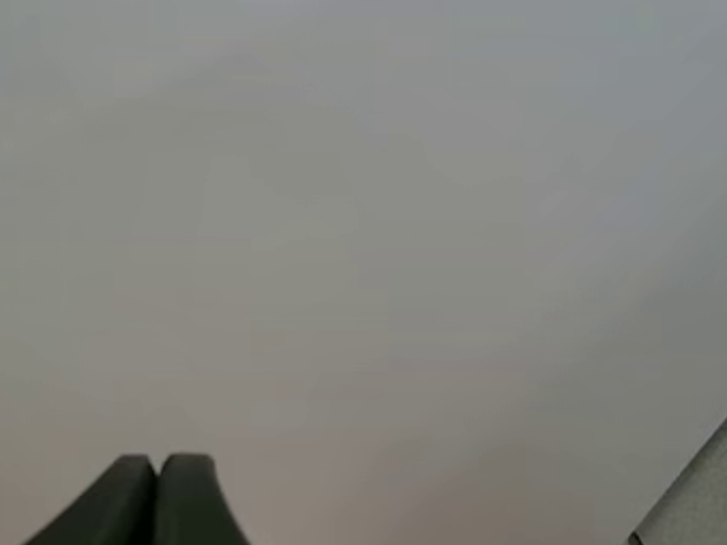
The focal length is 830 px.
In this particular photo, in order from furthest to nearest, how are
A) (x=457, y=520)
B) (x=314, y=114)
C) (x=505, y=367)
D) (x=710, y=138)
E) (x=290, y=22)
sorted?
(x=457, y=520), (x=505, y=367), (x=710, y=138), (x=314, y=114), (x=290, y=22)

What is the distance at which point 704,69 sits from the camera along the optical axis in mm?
358

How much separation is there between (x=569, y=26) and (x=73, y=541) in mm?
298

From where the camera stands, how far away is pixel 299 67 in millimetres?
320

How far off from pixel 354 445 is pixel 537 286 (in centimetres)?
14.4

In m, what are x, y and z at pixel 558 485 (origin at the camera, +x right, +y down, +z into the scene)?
(0.124, 0.137, 0.555)

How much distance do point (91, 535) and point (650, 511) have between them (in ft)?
1.960

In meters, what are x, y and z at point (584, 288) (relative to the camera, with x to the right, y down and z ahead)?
(0.109, 0.008, 0.433)

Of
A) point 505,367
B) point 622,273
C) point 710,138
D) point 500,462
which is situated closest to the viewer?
point 710,138

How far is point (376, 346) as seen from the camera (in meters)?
0.435

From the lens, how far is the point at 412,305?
0.419 m

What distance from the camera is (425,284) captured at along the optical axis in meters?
0.411

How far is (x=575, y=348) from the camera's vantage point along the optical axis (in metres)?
0.465

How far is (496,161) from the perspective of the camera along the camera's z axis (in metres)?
0.369

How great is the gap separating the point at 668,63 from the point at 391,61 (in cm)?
11.5

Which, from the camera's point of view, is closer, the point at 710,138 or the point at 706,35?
the point at 706,35

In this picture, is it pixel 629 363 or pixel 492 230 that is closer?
pixel 492 230

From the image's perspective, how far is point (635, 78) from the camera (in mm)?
354

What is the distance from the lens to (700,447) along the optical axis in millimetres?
558

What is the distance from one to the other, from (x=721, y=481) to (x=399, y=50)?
380mm

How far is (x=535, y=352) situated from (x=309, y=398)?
12.3cm

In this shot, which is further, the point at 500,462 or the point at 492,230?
the point at 500,462

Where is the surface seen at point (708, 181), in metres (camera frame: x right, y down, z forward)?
(0.156, -0.042, 0.401)
